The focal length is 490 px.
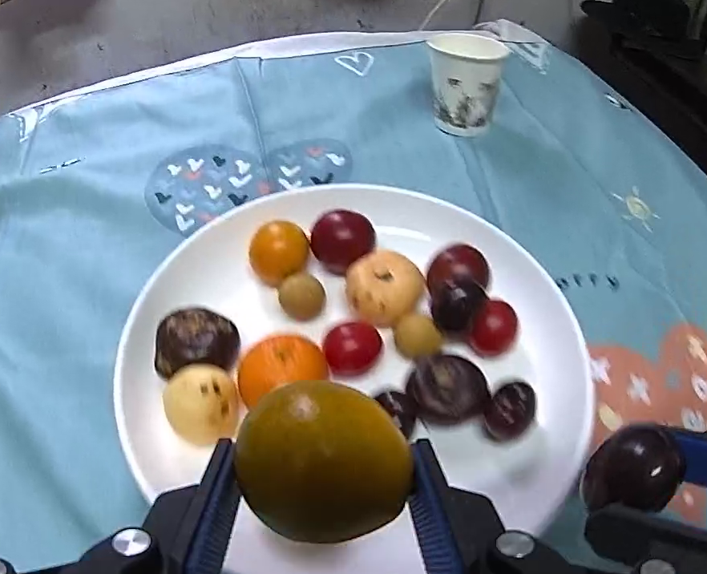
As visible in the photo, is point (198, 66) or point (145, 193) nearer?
point (145, 193)

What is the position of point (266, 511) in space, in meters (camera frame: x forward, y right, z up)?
(0.102, -0.019, -0.050)

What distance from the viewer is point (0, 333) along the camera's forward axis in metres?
0.273

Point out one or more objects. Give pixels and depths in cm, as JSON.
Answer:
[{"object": "green-yellow citrus fruit", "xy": [321, 461], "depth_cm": 9.8}, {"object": "paper cup", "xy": [465, 84], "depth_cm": 38.8}, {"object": "blue patterned cloth", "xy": [1, 418], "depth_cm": 23.4}, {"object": "white plate", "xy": [554, 289], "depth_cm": 27.7}]

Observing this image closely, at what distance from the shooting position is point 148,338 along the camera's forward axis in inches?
9.95

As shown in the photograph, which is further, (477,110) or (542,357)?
(477,110)

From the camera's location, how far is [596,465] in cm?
11.8

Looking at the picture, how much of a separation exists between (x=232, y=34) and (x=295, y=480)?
1023mm

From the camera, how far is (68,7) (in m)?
0.720

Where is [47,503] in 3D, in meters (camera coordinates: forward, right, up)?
(0.207, -0.163, -0.114)

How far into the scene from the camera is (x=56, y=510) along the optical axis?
20.6 cm

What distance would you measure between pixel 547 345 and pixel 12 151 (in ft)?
1.669

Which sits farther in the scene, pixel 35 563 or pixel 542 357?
pixel 542 357

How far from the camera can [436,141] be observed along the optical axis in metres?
0.415

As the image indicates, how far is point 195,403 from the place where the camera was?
0.215 m

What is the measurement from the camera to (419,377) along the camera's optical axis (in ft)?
0.806

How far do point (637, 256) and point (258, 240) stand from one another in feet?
0.926

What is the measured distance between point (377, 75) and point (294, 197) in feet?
0.762
